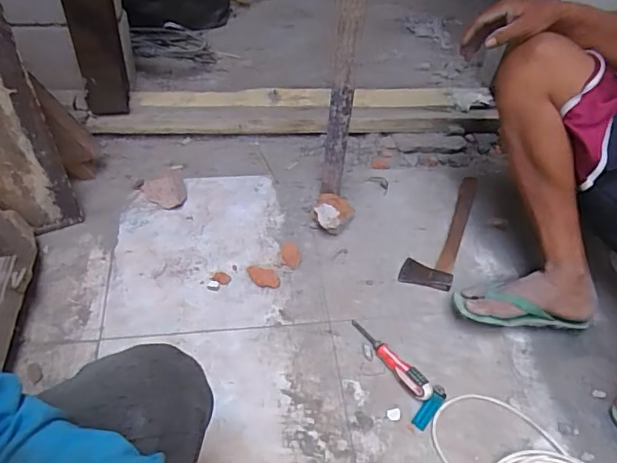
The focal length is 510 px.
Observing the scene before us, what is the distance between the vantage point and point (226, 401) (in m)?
0.806

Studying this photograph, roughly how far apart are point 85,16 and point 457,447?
103.5 cm

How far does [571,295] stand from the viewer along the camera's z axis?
2.854 feet

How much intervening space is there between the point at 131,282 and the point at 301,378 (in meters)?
0.368

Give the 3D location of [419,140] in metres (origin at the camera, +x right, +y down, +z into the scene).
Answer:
(0.272, -0.225, 1.255)

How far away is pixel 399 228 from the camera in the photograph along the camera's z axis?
1072mm

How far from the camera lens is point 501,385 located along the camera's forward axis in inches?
33.52

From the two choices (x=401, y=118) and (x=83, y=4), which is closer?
(x=83, y=4)

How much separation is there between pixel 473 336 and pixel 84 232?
0.775 meters

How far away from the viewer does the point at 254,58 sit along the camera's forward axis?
1514 millimetres

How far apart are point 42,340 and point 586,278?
93.7 centimetres

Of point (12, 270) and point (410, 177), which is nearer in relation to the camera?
point (12, 270)

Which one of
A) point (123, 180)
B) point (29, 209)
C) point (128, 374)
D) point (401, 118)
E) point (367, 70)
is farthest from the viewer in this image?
point (367, 70)

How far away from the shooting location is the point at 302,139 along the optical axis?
4.059 feet

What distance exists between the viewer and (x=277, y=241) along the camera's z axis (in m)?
1.032

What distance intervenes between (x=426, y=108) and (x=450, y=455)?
2.682 feet

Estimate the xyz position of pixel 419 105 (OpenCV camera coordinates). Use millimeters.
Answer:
(276, -314, 1270)

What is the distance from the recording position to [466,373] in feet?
2.820

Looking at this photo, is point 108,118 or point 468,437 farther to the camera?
point 108,118

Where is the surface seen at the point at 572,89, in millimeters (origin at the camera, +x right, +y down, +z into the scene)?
(411, -222, 795)

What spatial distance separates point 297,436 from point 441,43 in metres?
1.304

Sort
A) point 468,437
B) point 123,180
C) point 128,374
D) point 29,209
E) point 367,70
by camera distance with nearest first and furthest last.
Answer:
1. point 128,374
2. point 468,437
3. point 29,209
4. point 123,180
5. point 367,70

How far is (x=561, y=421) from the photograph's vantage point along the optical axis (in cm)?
82.1
